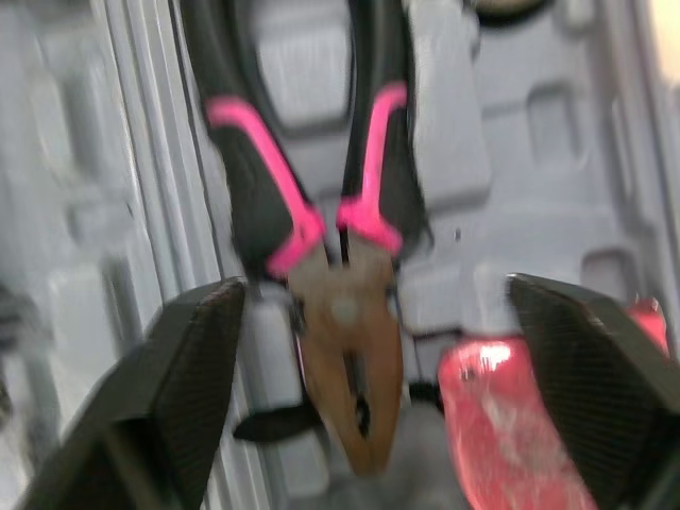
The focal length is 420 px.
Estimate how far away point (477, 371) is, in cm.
10.1
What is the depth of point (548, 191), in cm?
11.3
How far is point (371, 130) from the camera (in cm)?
10.3
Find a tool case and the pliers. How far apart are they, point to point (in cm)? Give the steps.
Tool case: pixel (546, 114), depth ≈ 11.3 cm
Pliers: pixel (347, 337), depth ≈ 10.1 cm
Difference across the image ≈ 8.0 cm
Depth difference = 11.3 - 10.1 = 1.2 cm
Straight-line distance = √(difference across the image² + depth difference²) = √(8.0² + 1.2²) = 8.1 cm
